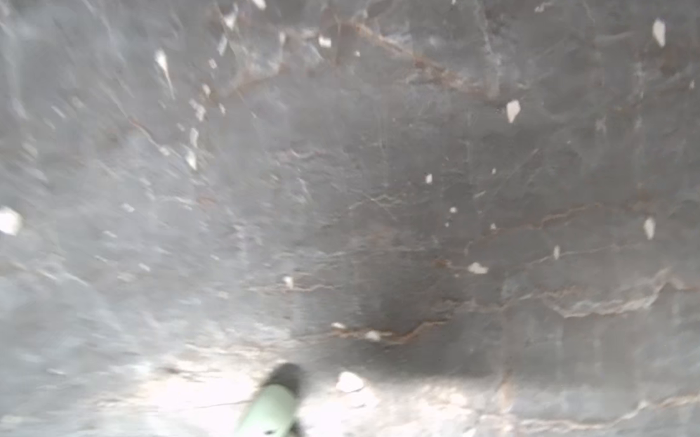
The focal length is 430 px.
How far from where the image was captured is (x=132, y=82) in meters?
0.140

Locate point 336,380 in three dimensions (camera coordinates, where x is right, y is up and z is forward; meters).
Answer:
(-0.004, -0.051, 0.141)

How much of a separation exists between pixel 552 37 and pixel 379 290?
91 millimetres

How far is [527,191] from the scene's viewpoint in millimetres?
132

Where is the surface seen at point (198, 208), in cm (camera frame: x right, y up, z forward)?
(-4.4, 0.2, 14.1)

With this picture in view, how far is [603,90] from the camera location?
0.419ft

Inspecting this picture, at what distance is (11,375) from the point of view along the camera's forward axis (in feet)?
0.490

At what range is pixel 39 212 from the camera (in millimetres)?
145

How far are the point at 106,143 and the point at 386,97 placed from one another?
83 millimetres

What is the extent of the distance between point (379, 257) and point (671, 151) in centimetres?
10.1

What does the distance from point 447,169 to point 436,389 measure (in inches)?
2.72

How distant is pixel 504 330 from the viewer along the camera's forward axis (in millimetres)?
135

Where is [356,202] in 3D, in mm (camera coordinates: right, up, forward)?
(3, 4, 136)

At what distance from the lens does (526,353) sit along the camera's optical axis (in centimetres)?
13.5

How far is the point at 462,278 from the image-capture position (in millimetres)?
135

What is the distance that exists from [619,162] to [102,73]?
15.8 centimetres

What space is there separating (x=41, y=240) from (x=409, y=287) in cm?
11.2

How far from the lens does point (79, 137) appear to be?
14.2 centimetres
